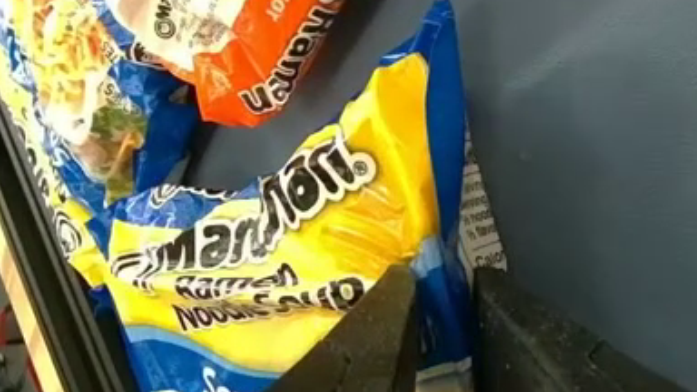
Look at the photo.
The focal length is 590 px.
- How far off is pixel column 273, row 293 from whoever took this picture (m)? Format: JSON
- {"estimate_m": 0.118}
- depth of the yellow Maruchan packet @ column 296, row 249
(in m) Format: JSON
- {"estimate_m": 0.112}
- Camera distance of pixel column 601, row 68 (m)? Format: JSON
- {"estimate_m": 0.093}
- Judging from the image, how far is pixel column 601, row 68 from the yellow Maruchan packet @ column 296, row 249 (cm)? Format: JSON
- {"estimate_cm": 6.3}
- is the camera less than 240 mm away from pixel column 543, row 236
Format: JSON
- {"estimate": true}
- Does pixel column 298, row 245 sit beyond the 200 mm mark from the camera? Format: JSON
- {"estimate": false}
